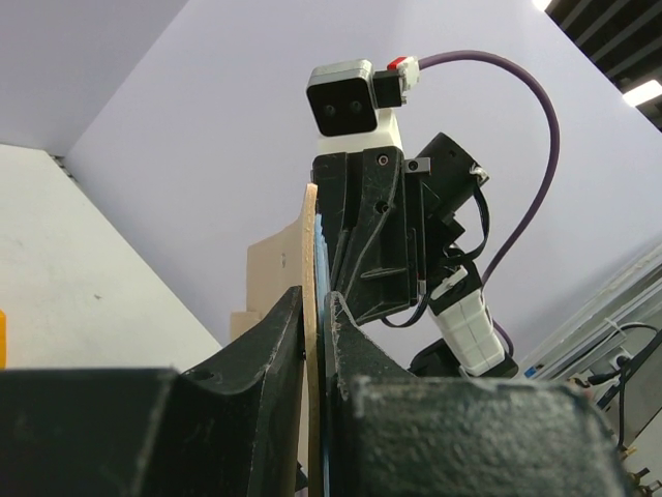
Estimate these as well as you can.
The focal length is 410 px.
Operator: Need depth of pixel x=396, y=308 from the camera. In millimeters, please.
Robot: 246 millimeters
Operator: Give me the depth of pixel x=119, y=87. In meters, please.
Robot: 0.889 meters
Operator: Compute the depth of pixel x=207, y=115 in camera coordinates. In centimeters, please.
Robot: 86.5 centimeters
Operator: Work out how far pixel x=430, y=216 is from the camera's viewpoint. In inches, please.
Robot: 13.3 inches
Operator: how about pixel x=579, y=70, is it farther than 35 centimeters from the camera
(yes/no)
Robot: Yes
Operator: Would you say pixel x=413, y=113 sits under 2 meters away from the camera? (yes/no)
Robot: Yes
